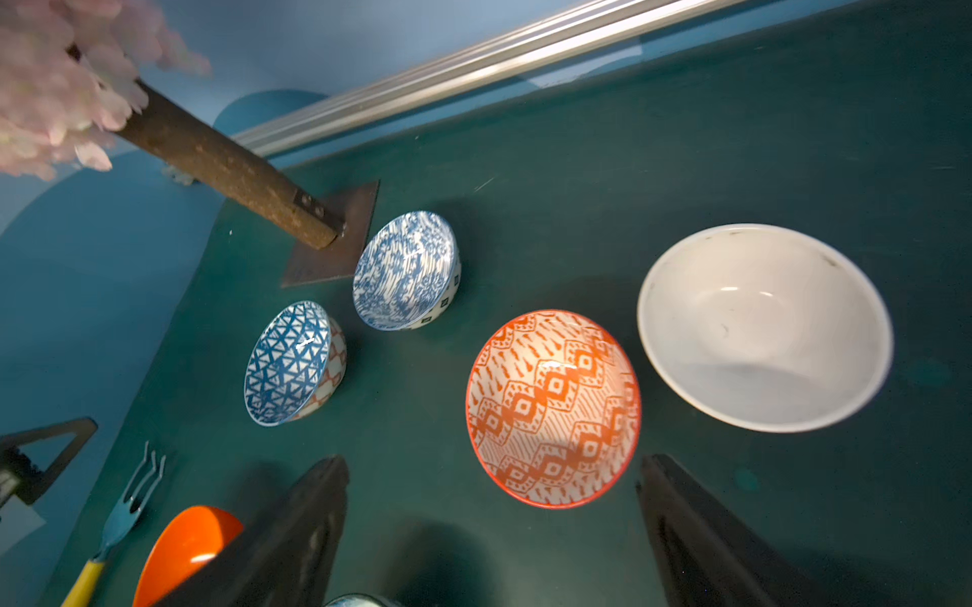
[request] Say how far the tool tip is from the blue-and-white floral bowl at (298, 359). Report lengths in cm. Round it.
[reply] 36
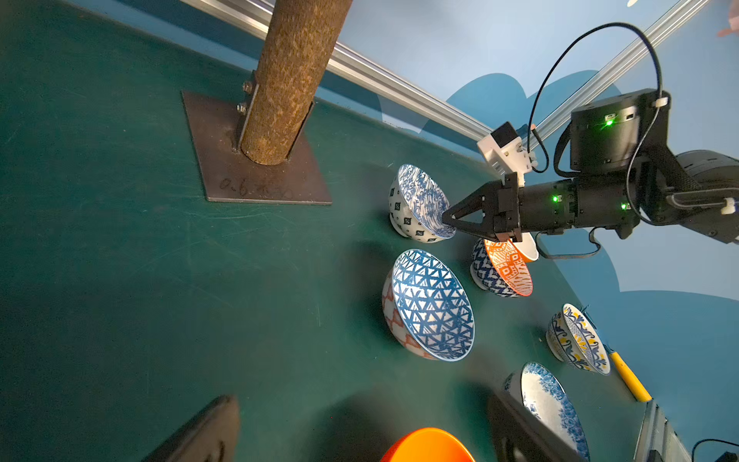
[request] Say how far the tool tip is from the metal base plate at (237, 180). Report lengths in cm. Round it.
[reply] 24
